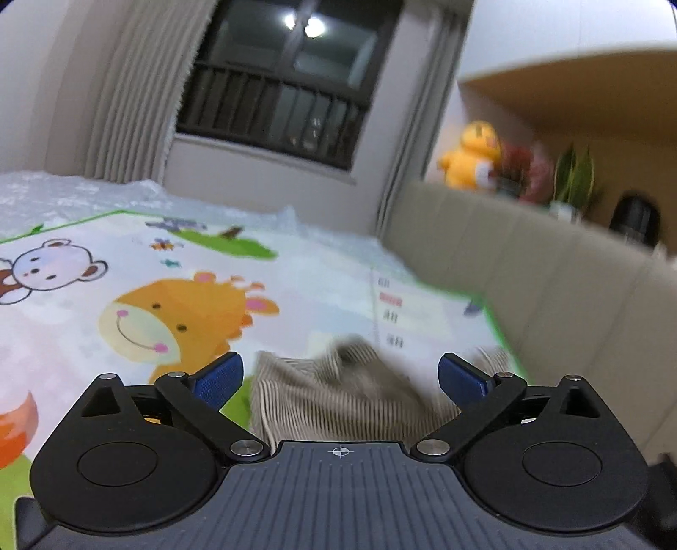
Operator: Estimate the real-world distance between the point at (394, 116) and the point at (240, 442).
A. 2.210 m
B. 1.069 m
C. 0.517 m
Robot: A
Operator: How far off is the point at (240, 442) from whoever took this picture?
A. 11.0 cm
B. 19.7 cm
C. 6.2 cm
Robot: C
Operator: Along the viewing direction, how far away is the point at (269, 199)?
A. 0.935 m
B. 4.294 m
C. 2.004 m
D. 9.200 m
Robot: C
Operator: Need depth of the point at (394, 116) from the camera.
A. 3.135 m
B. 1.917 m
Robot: B
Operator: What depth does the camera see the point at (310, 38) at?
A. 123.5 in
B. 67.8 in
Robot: B
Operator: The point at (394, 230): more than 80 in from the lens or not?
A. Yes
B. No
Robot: B
